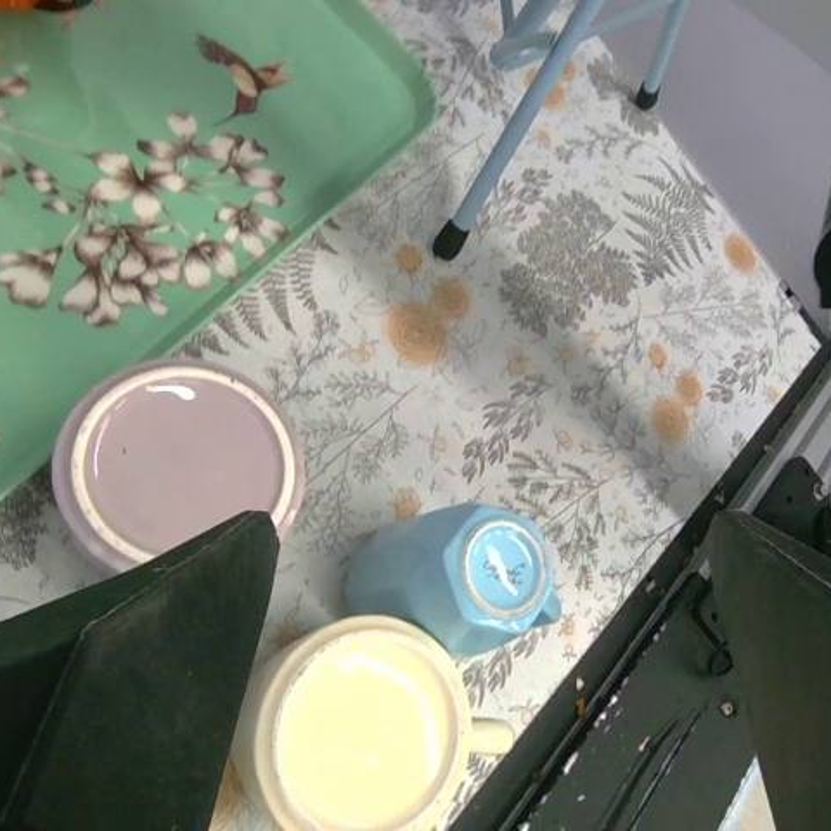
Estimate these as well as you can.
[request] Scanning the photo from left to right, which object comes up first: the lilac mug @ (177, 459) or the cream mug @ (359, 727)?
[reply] the lilac mug
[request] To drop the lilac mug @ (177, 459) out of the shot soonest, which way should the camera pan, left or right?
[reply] right
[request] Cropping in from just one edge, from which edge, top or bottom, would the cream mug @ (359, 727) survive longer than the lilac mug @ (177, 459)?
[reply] top
